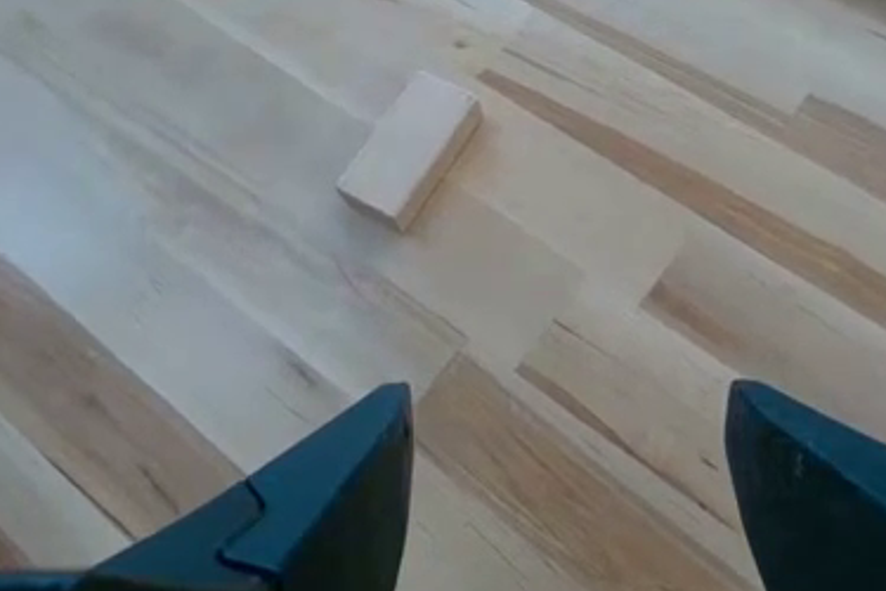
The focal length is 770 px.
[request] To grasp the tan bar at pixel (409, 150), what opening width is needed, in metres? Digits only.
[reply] 0.034
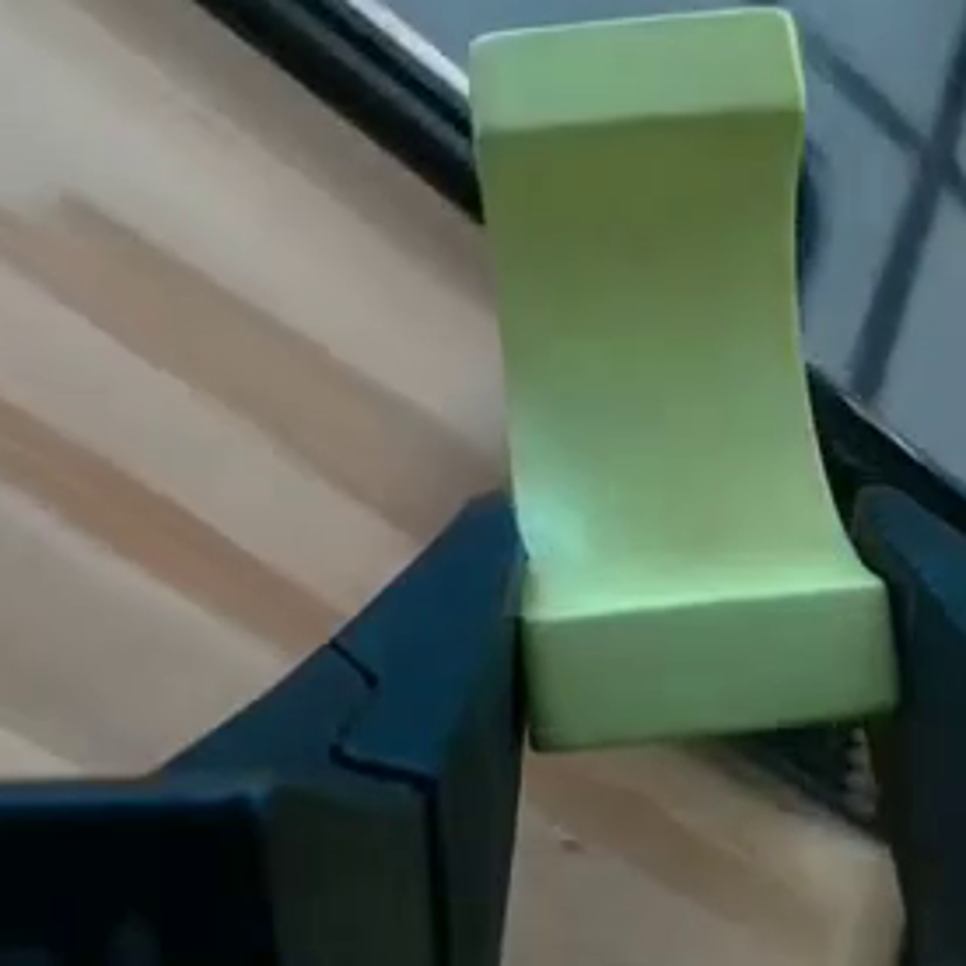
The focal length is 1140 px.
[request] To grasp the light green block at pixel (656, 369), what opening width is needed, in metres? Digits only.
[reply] 0.028
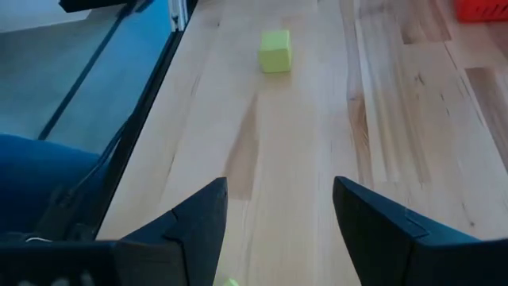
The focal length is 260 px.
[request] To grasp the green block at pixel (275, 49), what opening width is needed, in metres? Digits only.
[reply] 0.031
